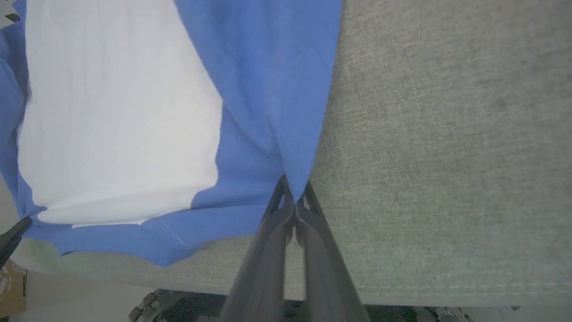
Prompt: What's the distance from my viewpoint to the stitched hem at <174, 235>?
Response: 17.1 cm

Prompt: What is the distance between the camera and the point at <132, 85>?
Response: 17.0 cm

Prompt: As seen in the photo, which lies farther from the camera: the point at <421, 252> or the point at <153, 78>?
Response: The point at <153, 78>

